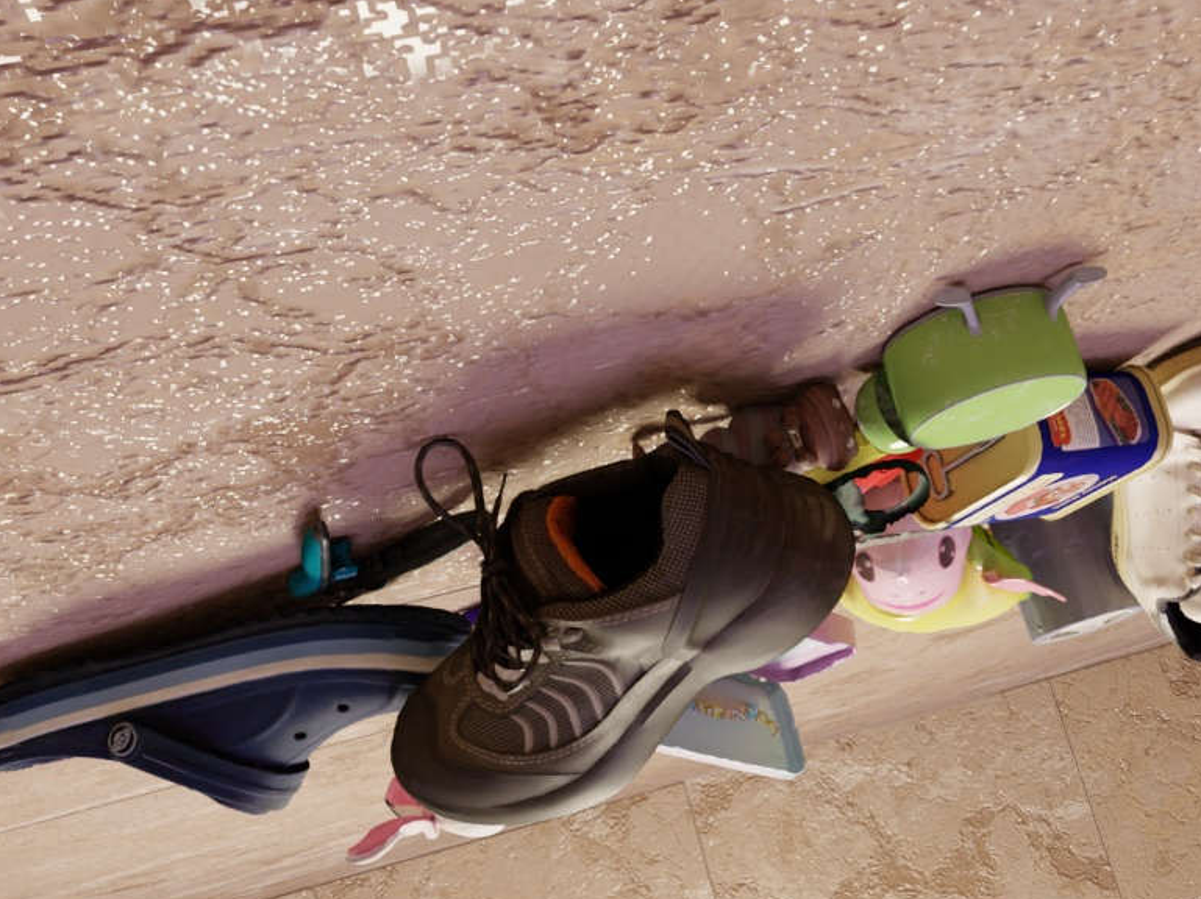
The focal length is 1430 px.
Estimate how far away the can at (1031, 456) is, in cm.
75.1
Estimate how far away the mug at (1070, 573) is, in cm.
97.8
